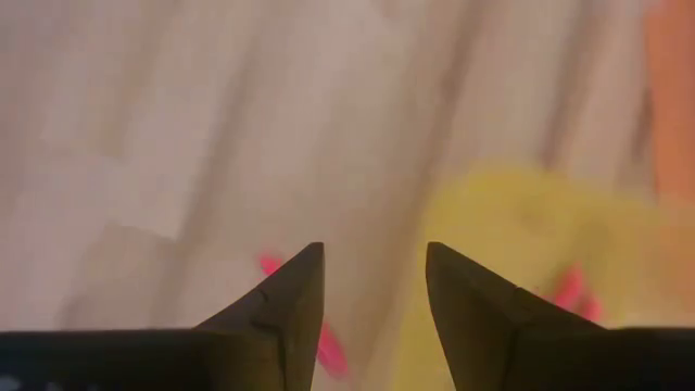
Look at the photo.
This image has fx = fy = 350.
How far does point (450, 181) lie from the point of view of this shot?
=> 0.232 m.
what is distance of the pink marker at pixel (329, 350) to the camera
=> 0.222 m.
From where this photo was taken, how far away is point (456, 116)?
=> 0.232 m.
